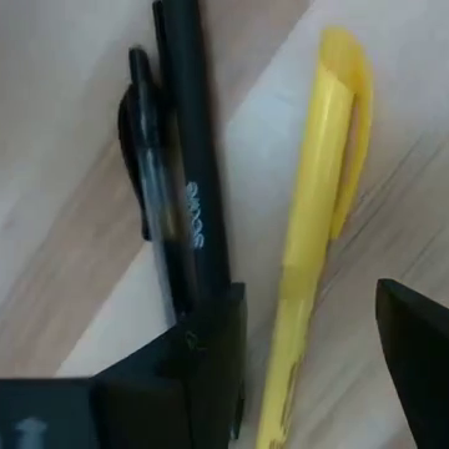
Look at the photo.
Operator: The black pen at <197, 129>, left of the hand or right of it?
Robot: left
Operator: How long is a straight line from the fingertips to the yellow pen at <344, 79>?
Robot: 5.8 cm
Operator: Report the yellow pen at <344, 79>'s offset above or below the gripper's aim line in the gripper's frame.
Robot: up: 5.6 cm
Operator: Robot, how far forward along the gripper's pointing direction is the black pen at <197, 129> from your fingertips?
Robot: 1.8 cm
